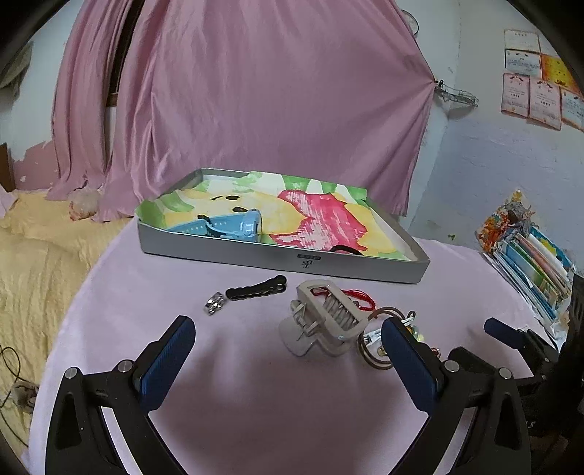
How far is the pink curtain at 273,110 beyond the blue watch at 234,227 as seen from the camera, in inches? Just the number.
24.1
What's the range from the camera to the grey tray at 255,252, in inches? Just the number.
8.3
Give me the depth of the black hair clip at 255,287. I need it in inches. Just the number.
8.0
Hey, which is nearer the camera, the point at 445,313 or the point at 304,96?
point at 445,313
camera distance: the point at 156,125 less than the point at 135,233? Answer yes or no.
no
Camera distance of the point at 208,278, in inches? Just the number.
8.0
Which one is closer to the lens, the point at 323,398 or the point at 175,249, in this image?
point at 323,398
